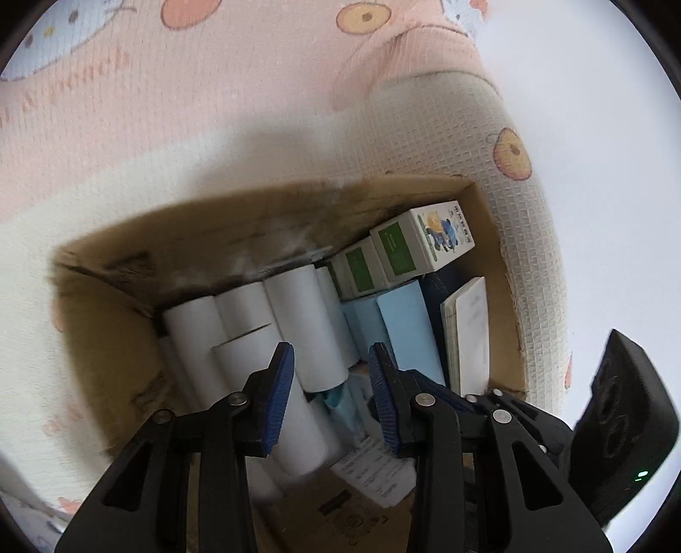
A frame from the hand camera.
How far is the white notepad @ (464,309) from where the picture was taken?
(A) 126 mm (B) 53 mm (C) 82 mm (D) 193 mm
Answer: (D)
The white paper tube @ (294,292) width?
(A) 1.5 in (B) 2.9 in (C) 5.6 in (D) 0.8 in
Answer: (A)
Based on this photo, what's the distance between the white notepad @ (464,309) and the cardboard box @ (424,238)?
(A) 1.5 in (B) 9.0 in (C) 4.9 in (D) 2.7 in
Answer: (D)
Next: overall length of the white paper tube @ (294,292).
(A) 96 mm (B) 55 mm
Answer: (A)
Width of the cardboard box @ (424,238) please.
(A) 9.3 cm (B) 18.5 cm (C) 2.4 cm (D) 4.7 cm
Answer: (D)
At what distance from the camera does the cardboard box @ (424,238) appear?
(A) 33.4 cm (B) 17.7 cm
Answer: (B)
